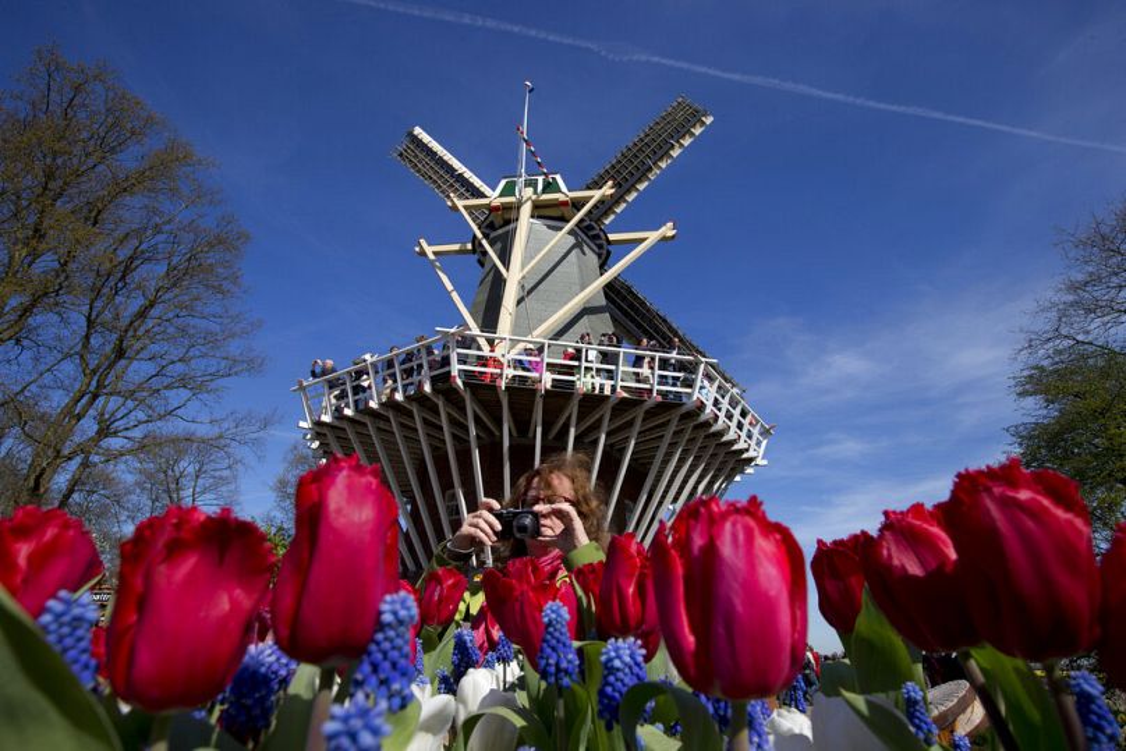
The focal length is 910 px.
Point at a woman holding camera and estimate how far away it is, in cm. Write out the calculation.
Position in the image: (552, 512)
Edges: (435, 556), (601, 498)
Span in pixels = √((601 − 435)² + (556 − 498)²) = 176 px
Real span ≈ 50.0 cm
Depth = focal length × real span ÷ span in pixels = 910 × 50.0 ÷ 176 = 258.5 cm
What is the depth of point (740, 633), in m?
1.72
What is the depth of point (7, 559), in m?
1.71
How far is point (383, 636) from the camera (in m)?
1.69
